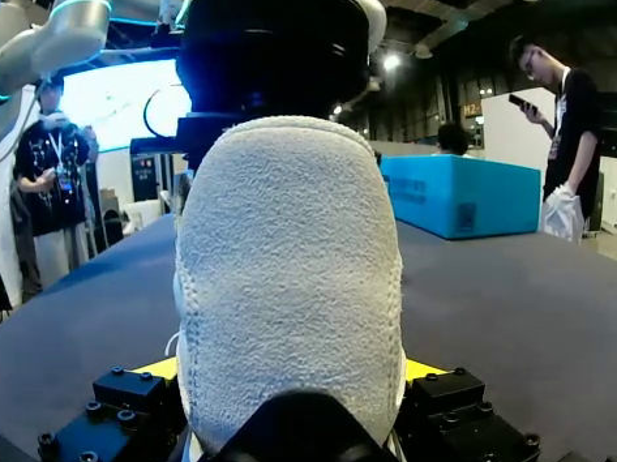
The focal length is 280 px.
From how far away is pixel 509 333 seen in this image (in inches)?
6.37

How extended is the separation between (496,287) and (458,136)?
4.770ft

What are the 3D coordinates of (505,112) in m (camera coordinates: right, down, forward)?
(3.830, -2.373, 3.954)

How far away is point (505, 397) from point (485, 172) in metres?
0.412

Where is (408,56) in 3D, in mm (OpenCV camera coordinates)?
(2558, -4403, 5557)

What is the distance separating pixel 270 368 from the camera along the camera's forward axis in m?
0.061

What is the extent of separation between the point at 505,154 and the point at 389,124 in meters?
3.082

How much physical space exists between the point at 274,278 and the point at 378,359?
0.035 metres

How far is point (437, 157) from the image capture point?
0.428 m

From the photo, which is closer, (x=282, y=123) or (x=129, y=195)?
(x=282, y=123)

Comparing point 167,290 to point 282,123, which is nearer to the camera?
point 282,123

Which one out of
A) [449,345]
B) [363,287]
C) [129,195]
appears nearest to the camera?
[363,287]

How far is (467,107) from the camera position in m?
5.131

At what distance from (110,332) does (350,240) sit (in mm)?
224

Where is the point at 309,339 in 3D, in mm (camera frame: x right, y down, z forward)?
(1, 27, 64)

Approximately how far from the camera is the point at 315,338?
0.064 meters

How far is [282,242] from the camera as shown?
71 millimetres

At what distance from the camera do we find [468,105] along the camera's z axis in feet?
16.692

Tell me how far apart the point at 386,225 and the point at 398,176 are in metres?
0.543

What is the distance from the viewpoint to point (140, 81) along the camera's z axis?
1.448m

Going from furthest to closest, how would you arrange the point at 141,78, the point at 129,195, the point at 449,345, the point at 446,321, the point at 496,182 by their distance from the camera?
the point at 129,195
the point at 141,78
the point at 496,182
the point at 446,321
the point at 449,345

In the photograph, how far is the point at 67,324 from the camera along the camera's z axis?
18.0 centimetres

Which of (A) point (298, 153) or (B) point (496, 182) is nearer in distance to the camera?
(A) point (298, 153)
